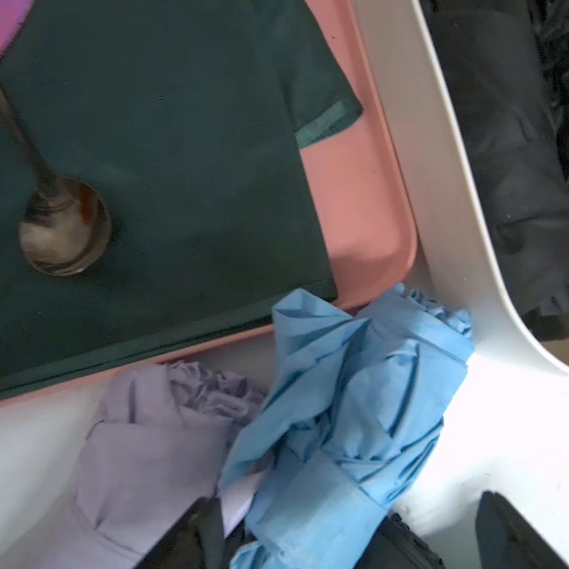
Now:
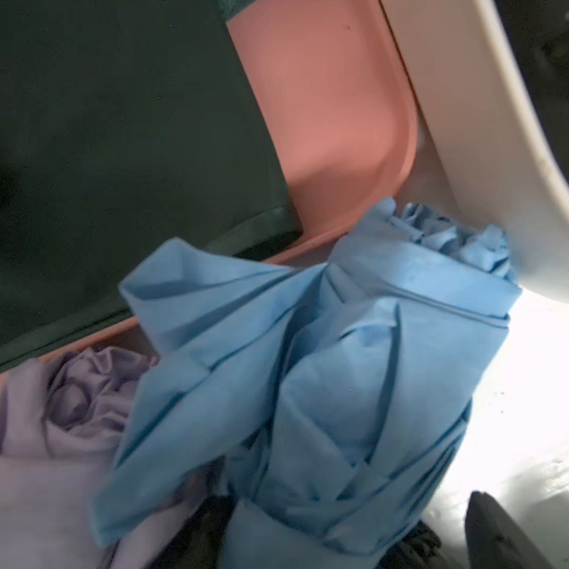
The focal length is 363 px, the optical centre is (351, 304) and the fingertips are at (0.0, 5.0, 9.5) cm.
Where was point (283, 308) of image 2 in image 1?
[345, 338]
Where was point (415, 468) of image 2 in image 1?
[414, 448]
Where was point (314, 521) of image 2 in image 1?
[355, 472]
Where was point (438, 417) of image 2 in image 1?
[430, 416]
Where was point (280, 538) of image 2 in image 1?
[336, 478]
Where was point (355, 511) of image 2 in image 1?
[379, 470]
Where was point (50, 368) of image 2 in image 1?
[166, 369]
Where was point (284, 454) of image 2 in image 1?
[344, 426]
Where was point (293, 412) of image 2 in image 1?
[355, 399]
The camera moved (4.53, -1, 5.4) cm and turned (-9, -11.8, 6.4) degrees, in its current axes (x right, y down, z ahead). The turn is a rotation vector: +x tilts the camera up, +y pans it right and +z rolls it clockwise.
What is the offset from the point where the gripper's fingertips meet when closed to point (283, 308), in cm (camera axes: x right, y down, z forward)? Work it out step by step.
In image 1: (345, 338)
Lens distortion: small
Without the rotation = (345, 338) rotated by (9, 11.8, -6.4) degrees = (421, 277)
Disparity in x = 421 - 283 = 138 px
Pixels from centre = 421 - 351 = 70 px
Depth = (focal length * move right - pixels from centre * move ahead) / disparity = (363 * 4.53 - 70 * 5.4) / 138 = (1644.39 - 378) / 138 = 1266.39 / 138 = 9.2 cm
Right of the camera = (x - centre x) * depth / focal length = (283 - 351) * 9.2 / 363 = -1.7 cm
Down from the camera = (y - centre y) * depth / focal length = (308 - 304) * 9.2 / 363 = 0.1 cm
Offset = (right, down, depth) - fingertips = (-1.7, 0.1, 9.2) - (0.0, 5.0, 9.5) = (-1.7, -4.9, -0.3) cm
Between the fingers? no
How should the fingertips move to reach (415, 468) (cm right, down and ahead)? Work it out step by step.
In image 1: (414, 448)
Lens distortion: small
Without the rotation = (414, 448) rotated by (9, 11.8, -6.4) degrees = (503, 380)
Disparity in x = 503 - 415 = 88 px
Pixels from centre = 503 - 351 = 152 px
Depth = (focal length * move right - pixels from centre * move ahead) / disparity = (363 * 4.53 - 152 * 5.4) / 88 = (1644.39 - 820.8) / 88 = 823.59 / 88 = 9.4 cm
Right of the camera ~ 1.7 cm
Down from the camera ~ 3.9 cm
Offset = (right, down, depth) - fingertips = (1.7, 3.9, 9.4) - (0.0, 5.0, 9.5) = (1.7, -1.1, -0.1) cm
Between the fingers? maybe
